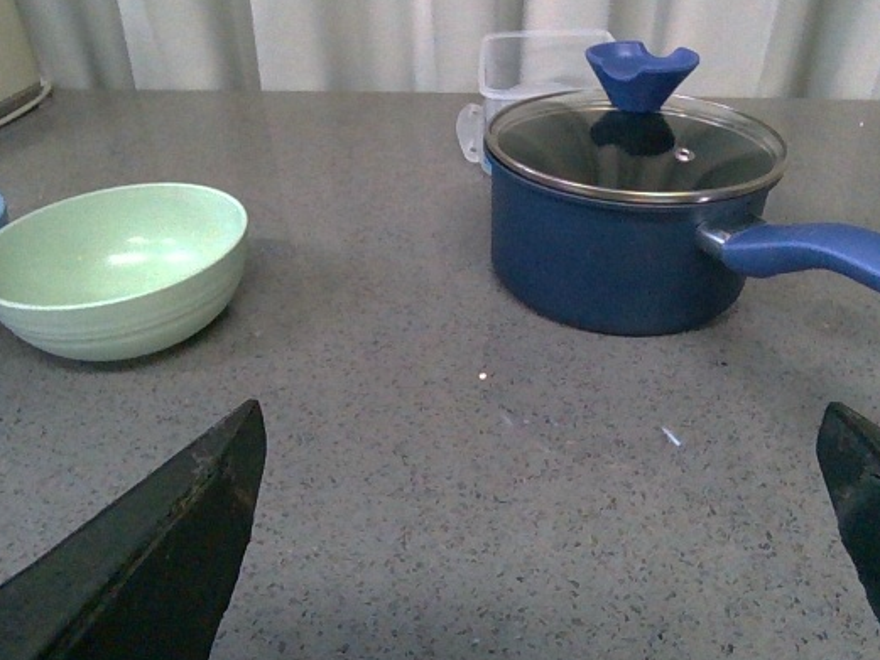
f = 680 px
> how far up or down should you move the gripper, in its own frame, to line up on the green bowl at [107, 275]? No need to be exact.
14 cm down
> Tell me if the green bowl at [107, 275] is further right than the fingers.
Nope
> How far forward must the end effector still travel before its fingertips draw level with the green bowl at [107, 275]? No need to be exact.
27 cm
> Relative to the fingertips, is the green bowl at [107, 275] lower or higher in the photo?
Higher
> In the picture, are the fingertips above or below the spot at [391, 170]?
Below
